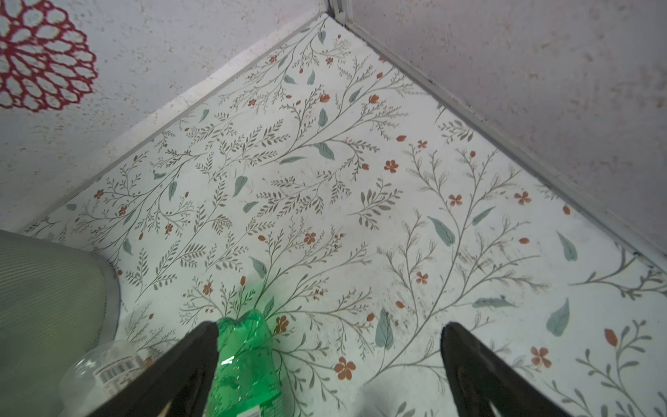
how much distance between gripper fingers and the green bottle at pixel (244, 394)
Report lengths in centimeters.
approx. 15.2 cm

